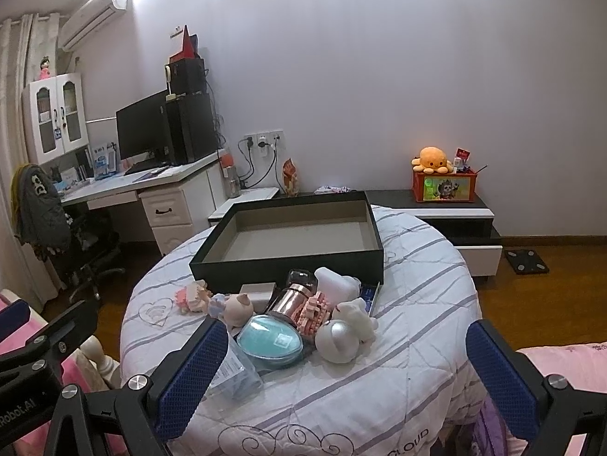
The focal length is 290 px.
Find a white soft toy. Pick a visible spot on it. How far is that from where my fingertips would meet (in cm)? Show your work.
Where the fingertips would meet: at (347, 320), depth ≈ 12.9 cm
White soft toy: at (351, 311), depth ≈ 29.1 cm
Forward = object depth - fingertip depth = 29.1 - 12.9 = 16.2 cm
Right of the fingertips ≈ 0.6 cm
Down from the fingertips ≈ 3.6 cm
Total distance = √(forward² + right² + down²) = √(16.2² + 0.6² + 3.6²) = 16.6 cm
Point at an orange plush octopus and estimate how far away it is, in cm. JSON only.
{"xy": [431, 161], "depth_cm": 134.6}
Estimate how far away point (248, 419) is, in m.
0.220
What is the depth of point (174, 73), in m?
1.109
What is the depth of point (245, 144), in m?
1.570
